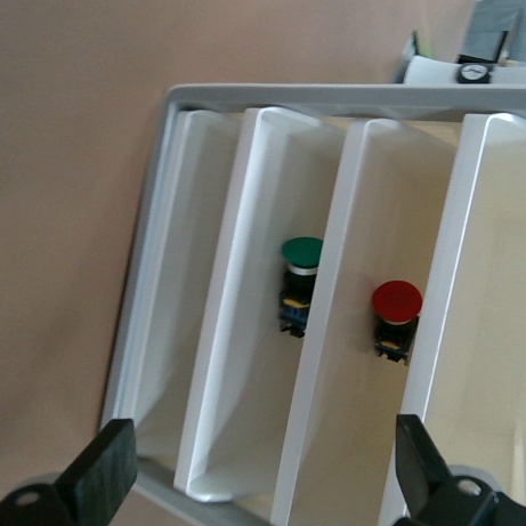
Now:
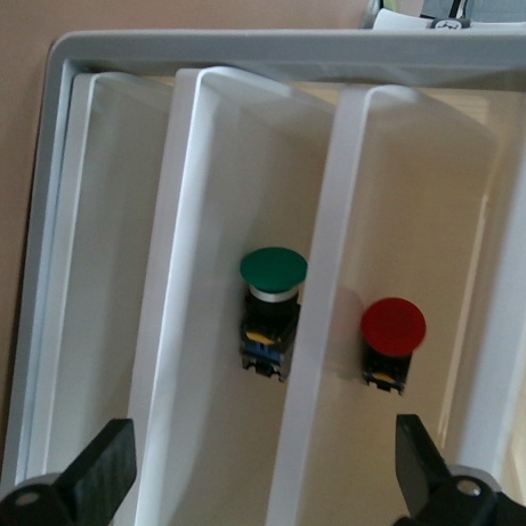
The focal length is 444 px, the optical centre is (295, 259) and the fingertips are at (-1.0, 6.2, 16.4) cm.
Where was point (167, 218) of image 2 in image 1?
[231, 216]
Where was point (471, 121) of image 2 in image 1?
[443, 143]
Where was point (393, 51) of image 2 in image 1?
[381, 97]
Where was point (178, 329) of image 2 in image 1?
[233, 301]
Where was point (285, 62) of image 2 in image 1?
[315, 104]
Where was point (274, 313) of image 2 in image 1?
[305, 284]
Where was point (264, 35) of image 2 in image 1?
[302, 87]
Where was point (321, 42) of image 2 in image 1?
[337, 92]
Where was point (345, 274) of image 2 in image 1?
[350, 262]
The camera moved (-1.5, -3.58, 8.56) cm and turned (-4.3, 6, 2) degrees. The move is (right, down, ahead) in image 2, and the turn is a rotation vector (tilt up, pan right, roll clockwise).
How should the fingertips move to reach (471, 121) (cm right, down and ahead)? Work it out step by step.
Match in image 1: (443, 143)
Lens distortion: small
Without the rotation = (443, 143) rotated by (4.3, -6, -2) degrees = (391, 106)
Parallax in x = 391 - 471 = -80 px
Pixels from centre = 391 - 295 = 96 px
Depth = (focal length × move right - pixels from centre × move ahead) / parallax = (444 × (-1.5) - 96 × 8.56) / (-80) = (-666 - 821.76) / (-80) = -1487.76 / (-80) = 18.6 cm
Right of the camera = (x - centre x) × depth / focal length = (471 - 295) × 18.6 / 444 = 7.4 cm
Down from the camera = (y - centre y) × depth / focal length = (121 - 259) × 18.6 / 444 = -5.8 cm
Offset = (right, down, depth) - fingertips = (7.4, -5.8, 18.6) - (-1.0, 6.2, 16.4) = (8.4, -12.0, 2.2) cm
Between the fingers? no
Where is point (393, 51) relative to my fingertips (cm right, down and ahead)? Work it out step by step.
Match in image 1: (381, 97)
Lens distortion: small
Without the rotation = (381, 97) rotated by (4.3, -6, -2) degrees = (329, 59)
Parallax in x = 329 - 393 = -64 px
Pixels from centre = 329 - 295 = 34 px
Depth = (focal length × move right - pixels from centre × move ahead) / parallax = (444 × (-1.5) - 34 × 8.56) / (-64) = (-666 - 291.04) / (-64) = -957.04 / (-64) = 15.0 cm
Right of the camera = (x - centre x) × depth / focal length = (393 - 295) × 15.0 / 444 = 3.3 cm
Down from the camera = (y - centre y) × depth / focal length = (51 - 259) × 15.0 / 444 = -7.0 cm
Offset = (right, down, depth) - fingertips = (3.3, -7.0, 15.0) - (-1.0, 6.2, 16.4) = (4.3, -13.2, -1.4) cm
Between the fingers? no
